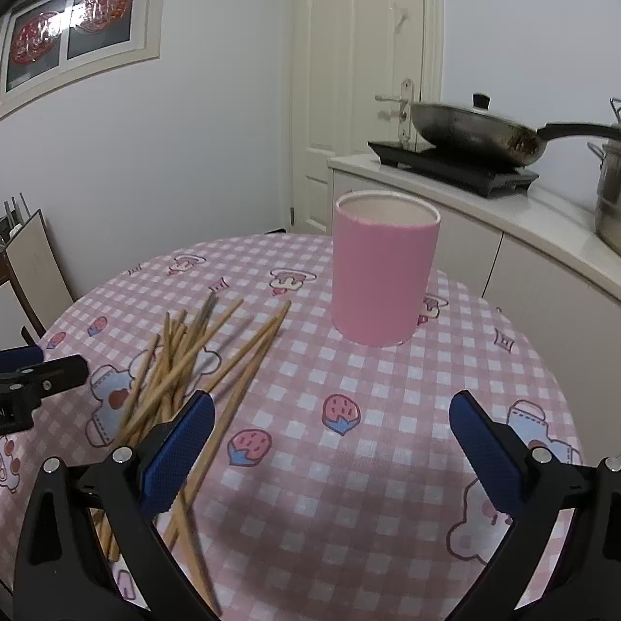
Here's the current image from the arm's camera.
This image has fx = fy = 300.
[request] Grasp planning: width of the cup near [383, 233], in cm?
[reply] Around 7.4 cm, I'd say.
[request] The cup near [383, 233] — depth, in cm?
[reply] Looks like 18.1 cm.
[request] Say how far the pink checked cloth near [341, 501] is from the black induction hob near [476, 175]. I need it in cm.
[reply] ~46.0 cm
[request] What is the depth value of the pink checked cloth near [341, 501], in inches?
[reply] I'd estimate 5.7 in.
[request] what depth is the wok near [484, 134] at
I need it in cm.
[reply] It's 40.2 cm away.
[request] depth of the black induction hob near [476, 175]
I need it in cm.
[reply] It's roughly 38.7 cm from the lens.
